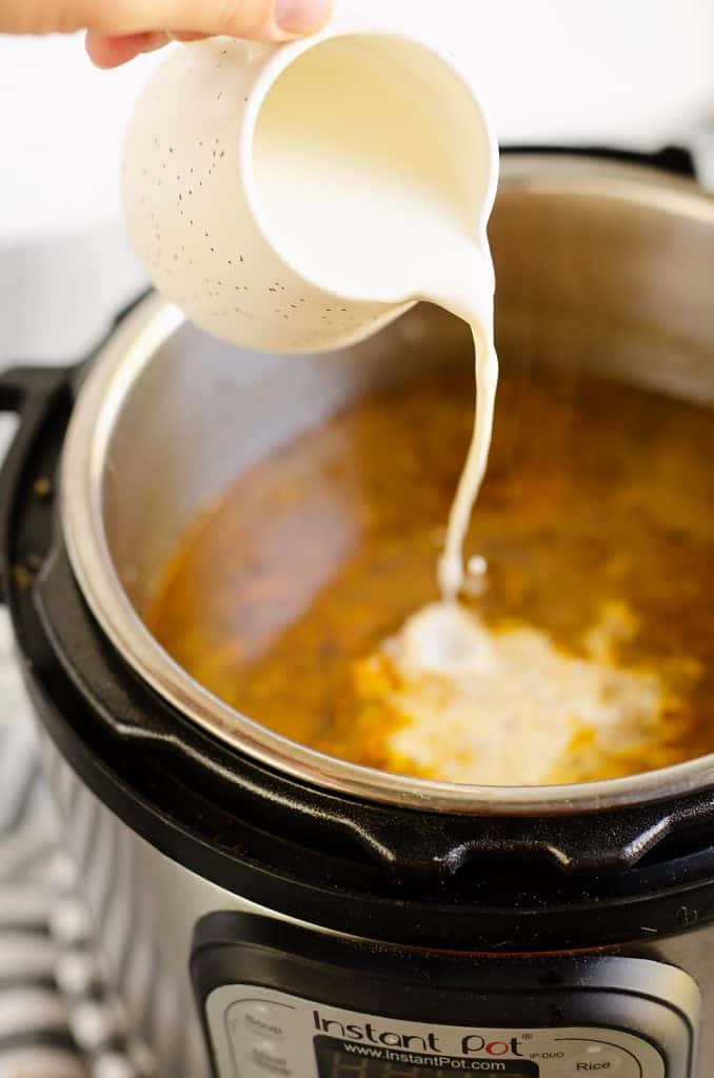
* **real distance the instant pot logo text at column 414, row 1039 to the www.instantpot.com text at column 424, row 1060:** 9 mm
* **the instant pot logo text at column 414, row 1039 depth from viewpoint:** 549 mm
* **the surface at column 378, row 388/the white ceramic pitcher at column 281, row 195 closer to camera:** The white ceramic pitcher at column 281, row 195
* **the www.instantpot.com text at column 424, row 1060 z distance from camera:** 554 mm
